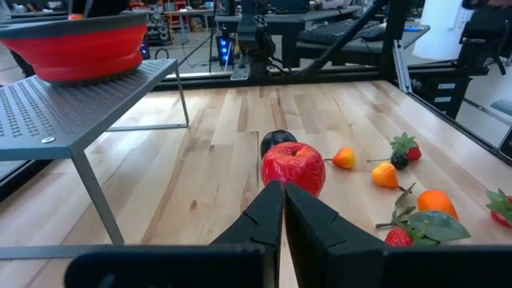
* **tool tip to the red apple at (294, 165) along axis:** 17 centimetres
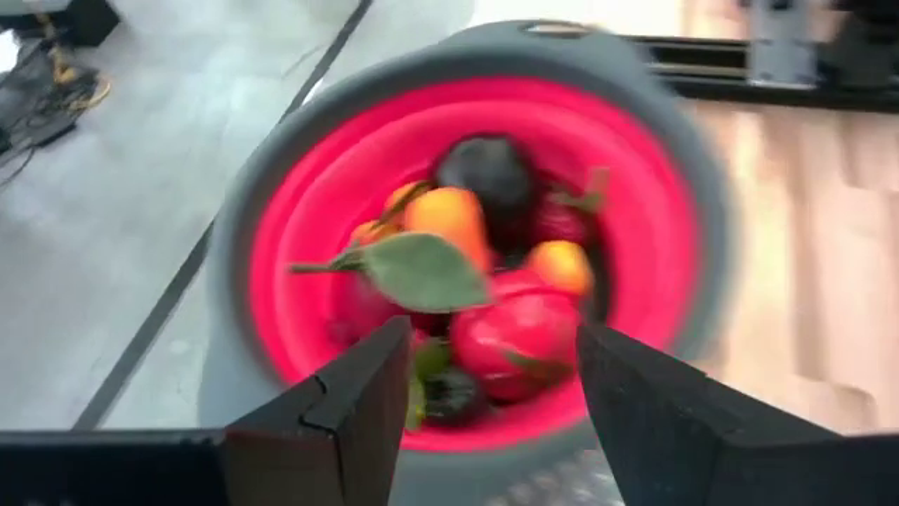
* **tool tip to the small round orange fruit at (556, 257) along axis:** 9 centimetres
